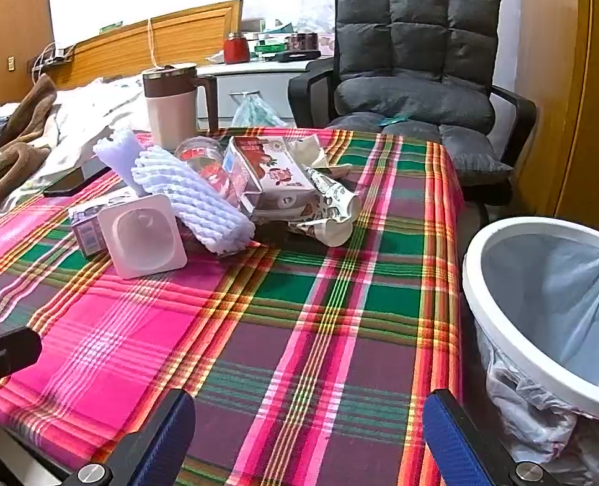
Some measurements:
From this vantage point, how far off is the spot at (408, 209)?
35.7 centimetres
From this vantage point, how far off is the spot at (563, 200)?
56.0 centimetres
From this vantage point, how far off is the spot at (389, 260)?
28.8 centimetres
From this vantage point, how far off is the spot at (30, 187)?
71.5 centimetres
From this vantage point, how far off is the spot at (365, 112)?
91.8 centimetres
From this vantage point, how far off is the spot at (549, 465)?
18.3 centimetres
